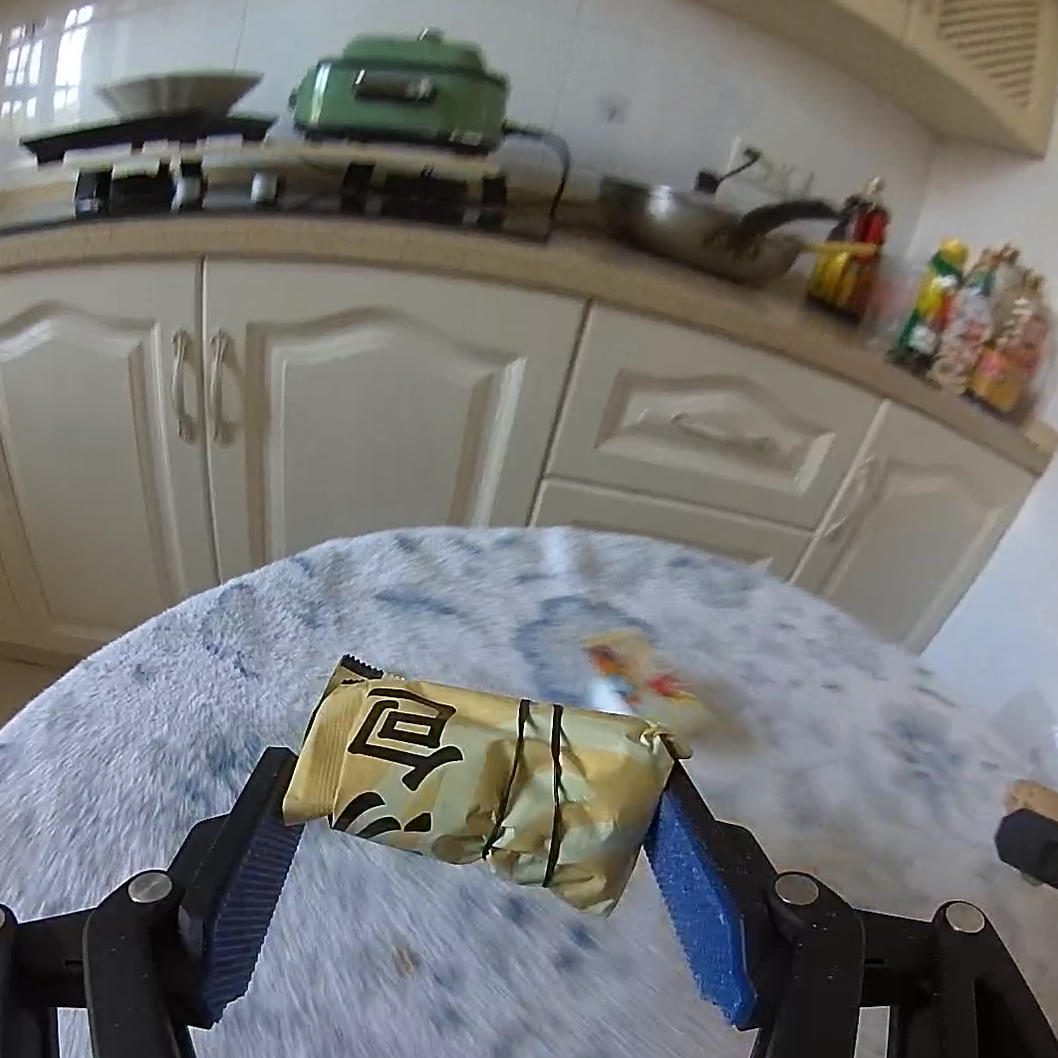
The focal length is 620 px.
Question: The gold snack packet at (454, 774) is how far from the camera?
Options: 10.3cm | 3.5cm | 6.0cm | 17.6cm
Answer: 10.3cm

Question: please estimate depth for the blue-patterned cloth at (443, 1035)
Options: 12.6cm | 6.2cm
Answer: 12.6cm

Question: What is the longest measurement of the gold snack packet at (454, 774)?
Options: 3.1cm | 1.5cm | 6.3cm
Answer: 6.3cm

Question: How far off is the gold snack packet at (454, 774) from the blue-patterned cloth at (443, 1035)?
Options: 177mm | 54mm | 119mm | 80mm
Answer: 80mm

